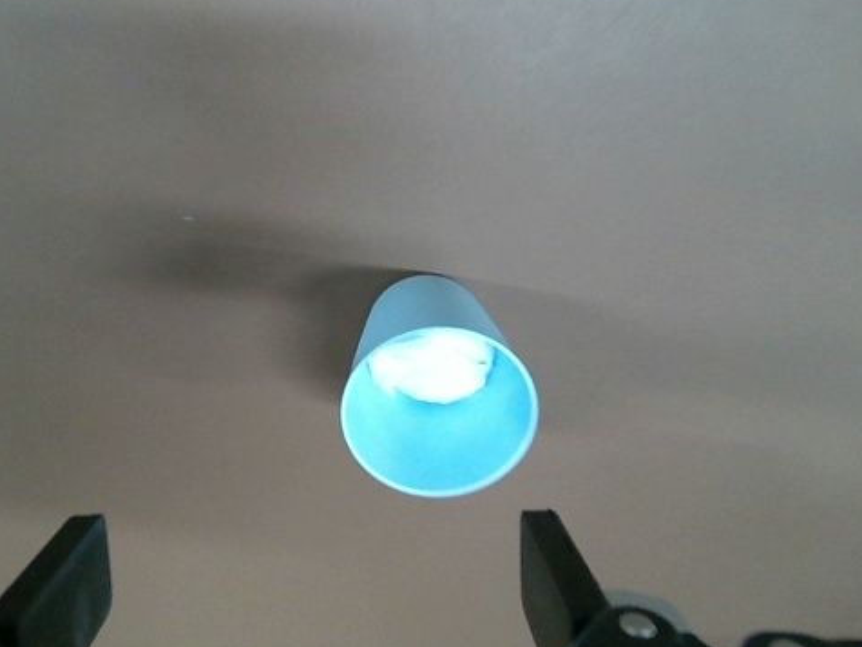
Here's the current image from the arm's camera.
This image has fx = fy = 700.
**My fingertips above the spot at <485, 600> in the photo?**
yes

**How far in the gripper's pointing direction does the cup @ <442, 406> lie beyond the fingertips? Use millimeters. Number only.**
167

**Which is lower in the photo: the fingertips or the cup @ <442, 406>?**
the fingertips

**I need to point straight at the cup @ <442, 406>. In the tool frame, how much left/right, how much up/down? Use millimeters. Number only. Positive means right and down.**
[50, 27]

